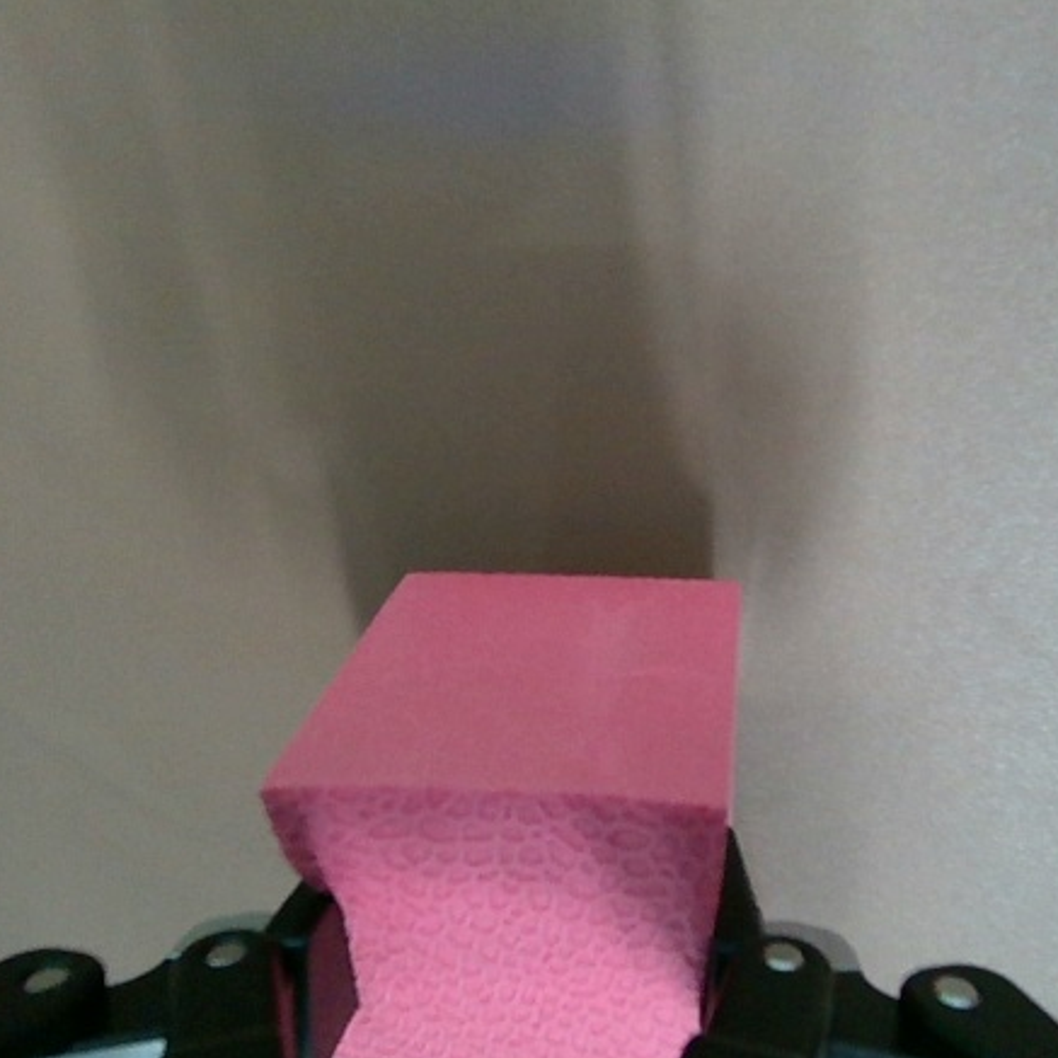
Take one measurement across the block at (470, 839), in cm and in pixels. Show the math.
Physical size: about 5.9 cm
Edge pixels: (277, 831), (722, 850)
Apparent size = sqrt((722 - 277)^2 + (850 - 831)^2) = 445 px
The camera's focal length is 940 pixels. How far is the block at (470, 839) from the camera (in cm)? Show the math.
Depth = focal length * physical size / apparent size = 940 * 5.9 / 445 = 12.5 cm
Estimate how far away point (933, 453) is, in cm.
16.4
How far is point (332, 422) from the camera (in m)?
0.189
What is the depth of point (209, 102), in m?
0.171
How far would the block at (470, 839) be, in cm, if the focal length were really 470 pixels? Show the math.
Depth = focal length * physical size / apparent size = 470 * 5.9 / 445 = 6.2 cm
